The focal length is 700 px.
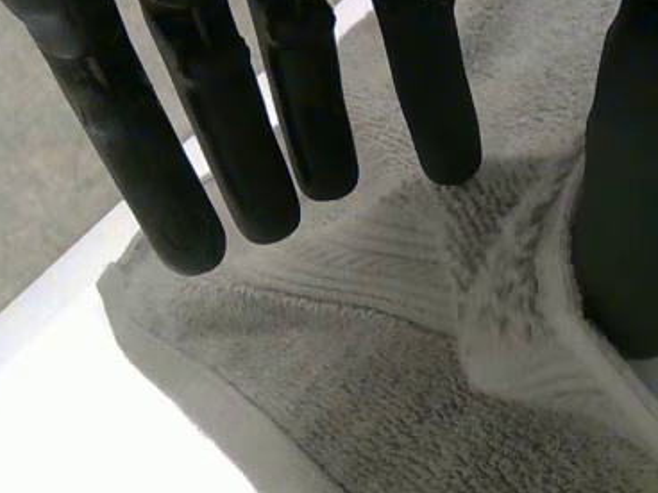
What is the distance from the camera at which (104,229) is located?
61.2cm

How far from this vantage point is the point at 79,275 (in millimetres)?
552

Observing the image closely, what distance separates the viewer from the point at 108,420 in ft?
1.073

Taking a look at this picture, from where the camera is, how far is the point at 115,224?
60.5 centimetres

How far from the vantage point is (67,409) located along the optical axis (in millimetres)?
368

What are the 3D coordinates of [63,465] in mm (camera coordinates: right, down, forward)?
(-120, 100, 323)

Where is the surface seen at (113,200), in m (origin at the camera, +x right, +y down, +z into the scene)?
(-0.190, -0.039, 0.653)

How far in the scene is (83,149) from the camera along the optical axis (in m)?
0.635

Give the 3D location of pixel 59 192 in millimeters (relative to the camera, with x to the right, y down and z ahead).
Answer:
(-231, -46, 638)

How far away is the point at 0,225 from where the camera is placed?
62.8 centimetres

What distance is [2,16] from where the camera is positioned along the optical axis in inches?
23.35

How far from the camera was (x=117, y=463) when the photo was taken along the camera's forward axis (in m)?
0.295
